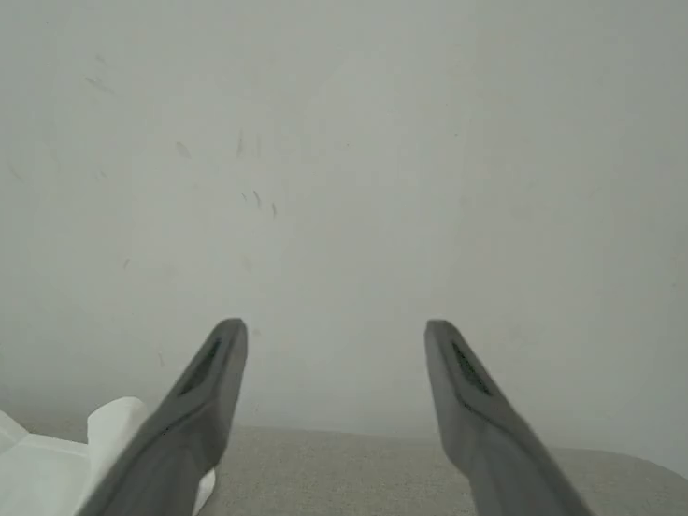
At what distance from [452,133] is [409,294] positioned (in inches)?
6.97

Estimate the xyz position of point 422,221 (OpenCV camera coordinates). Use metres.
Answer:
(0.086, -0.039, 0.511)

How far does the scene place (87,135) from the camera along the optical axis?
1.721 feet

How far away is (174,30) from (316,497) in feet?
1.585

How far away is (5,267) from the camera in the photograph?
0.551m

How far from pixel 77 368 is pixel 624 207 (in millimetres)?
670

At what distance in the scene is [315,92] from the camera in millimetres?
504

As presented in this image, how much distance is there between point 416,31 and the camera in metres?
0.491

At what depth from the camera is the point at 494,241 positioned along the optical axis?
0.509 metres

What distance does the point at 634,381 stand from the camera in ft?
1.705

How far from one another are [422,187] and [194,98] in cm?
26.1

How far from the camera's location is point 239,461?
403 mm

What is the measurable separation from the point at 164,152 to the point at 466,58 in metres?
0.334

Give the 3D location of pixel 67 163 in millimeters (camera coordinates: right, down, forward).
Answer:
(-311, -106, 529)

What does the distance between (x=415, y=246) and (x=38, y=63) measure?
18.04 inches

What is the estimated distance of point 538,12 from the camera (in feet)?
1.577

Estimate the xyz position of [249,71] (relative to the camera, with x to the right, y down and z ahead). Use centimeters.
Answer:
(-9.9, -19.4, 50.7)

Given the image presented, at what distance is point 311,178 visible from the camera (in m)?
0.514
